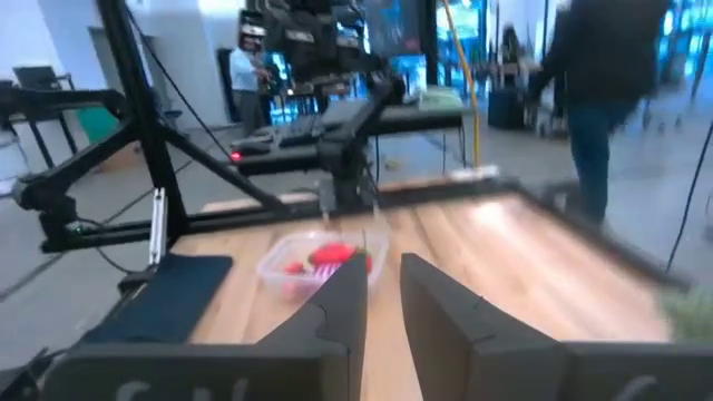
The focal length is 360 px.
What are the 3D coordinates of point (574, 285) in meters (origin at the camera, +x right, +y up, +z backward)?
(0.292, -0.110, -0.475)

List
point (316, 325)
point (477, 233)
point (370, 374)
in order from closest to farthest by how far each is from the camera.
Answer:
point (316, 325) < point (370, 374) < point (477, 233)

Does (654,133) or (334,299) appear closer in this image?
(334,299)

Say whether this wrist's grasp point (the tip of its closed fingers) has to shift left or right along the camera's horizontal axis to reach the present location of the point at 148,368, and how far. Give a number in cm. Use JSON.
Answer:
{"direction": "left", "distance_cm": 3.1}

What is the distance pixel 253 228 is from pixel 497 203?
1.656 feet

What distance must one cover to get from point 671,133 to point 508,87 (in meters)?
1.796

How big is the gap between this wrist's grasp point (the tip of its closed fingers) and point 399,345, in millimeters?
334

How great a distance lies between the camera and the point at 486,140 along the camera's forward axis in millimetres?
4482

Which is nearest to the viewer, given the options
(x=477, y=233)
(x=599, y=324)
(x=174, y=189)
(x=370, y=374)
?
(x=370, y=374)

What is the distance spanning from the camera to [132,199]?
328.2 cm

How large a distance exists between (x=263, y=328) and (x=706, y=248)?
2.483m

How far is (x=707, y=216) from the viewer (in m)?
2.237

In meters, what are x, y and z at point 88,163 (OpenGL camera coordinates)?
(-0.508, 0.076, -0.686)

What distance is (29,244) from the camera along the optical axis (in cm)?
273.0

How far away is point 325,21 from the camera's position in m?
0.517

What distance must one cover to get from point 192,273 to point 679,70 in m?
5.845

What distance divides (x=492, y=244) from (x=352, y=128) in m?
0.355

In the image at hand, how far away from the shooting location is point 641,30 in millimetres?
1494

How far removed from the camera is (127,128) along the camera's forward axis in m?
0.659

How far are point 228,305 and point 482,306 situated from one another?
0.500 m

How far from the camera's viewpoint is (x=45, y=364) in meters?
0.395

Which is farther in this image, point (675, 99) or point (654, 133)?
point (675, 99)

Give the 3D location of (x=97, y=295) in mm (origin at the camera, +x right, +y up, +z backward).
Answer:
(-447, -162, -625)

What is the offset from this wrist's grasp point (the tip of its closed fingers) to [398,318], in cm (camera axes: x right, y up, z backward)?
(4.5, -12.6, -34.3)

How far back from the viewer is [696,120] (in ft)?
13.994

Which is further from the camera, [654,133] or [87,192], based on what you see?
[654,133]

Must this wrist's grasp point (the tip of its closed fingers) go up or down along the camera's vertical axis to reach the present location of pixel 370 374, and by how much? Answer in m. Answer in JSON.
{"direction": "down", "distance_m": 0.160}
